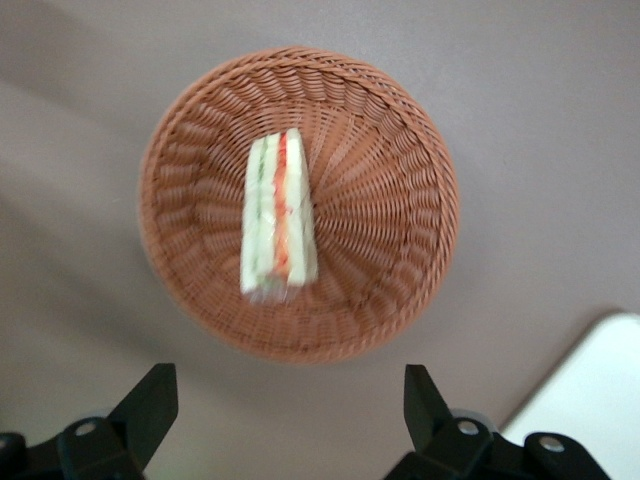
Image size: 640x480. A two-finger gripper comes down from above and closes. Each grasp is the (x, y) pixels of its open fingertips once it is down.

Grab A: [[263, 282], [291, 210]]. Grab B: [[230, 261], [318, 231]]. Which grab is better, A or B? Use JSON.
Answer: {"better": "B", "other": "finger_hits_object"}

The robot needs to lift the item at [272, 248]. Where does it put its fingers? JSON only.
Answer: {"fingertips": [[223, 253], [327, 225]]}

